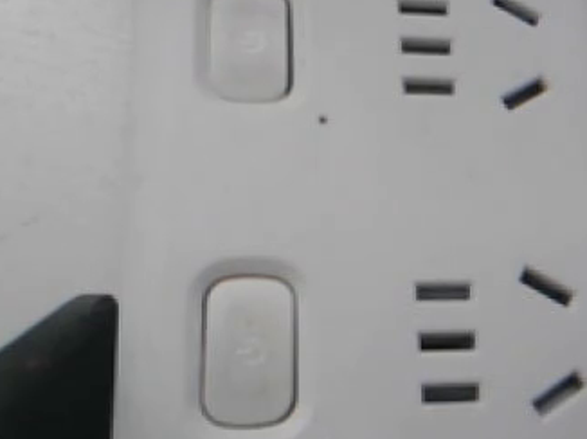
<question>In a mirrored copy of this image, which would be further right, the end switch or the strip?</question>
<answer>the end switch</answer>
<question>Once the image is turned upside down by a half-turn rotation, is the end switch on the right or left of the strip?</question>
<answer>right</answer>
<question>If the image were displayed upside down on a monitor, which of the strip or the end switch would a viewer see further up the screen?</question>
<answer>the end switch</answer>
